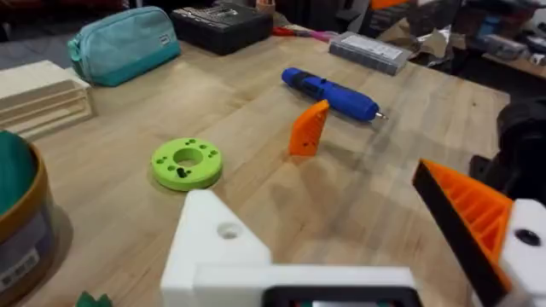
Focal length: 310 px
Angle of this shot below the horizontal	38°
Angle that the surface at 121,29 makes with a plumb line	33°
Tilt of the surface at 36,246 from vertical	5°
